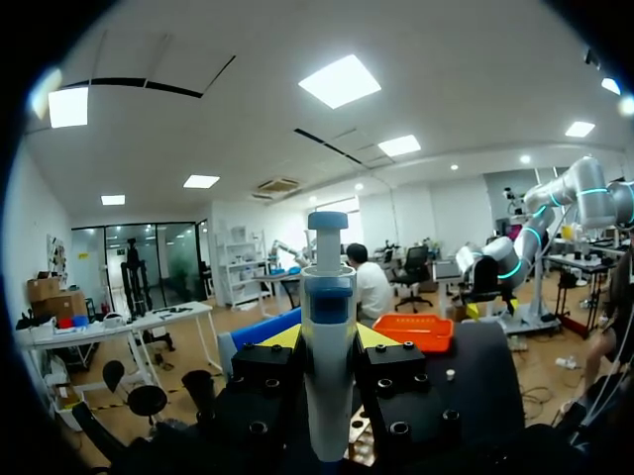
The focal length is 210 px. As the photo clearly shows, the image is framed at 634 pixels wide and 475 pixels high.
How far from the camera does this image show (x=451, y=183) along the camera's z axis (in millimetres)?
4510

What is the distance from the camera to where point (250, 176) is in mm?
3649

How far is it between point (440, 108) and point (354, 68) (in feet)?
4.34

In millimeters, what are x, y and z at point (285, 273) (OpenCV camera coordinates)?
(-742, 475, 3747)

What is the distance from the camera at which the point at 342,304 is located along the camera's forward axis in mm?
73

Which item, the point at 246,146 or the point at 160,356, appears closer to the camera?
the point at 160,356

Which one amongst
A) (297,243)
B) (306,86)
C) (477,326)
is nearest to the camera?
(477,326)

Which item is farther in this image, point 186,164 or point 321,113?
point 186,164

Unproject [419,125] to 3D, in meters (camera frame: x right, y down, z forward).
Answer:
(1.278, -1.691, 2.344)

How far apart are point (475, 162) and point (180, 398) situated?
230.04 inches

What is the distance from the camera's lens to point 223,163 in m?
2.86

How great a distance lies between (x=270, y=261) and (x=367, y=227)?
331.0 centimetres

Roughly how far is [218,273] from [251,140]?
11.078 feet

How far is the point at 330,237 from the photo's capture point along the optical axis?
8.3 centimetres

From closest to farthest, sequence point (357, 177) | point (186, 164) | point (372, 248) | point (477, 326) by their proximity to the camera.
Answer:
point (477, 326)
point (186, 164)
point (357, 177)
point (372, 248)

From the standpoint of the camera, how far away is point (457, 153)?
304.4 centimetres

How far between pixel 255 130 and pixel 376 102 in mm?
1468

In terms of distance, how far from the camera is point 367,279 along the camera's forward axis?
2.01 metres

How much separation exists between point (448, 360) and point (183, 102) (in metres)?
2.60

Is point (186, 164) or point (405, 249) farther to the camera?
point (405, 249)

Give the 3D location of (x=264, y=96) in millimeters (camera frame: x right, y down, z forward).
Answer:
(-612, -1474, 1595)

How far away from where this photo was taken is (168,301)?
4.30 m

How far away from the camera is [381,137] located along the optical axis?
272.6cm
